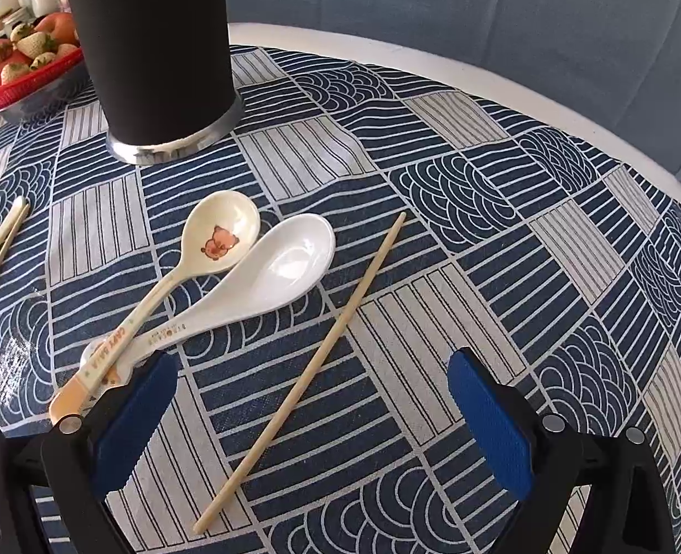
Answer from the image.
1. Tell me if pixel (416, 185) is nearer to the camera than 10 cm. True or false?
false
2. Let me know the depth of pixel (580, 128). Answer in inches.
11.5 in, roughly.
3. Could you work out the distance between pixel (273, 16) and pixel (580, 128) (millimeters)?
Around 398 mm.
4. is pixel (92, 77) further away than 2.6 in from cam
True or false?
true
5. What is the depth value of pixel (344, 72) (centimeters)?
Pixel (344, 72) sits about 28.4 cm away.
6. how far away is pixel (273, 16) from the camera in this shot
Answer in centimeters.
It's roughly 33.2 cm from the lens.
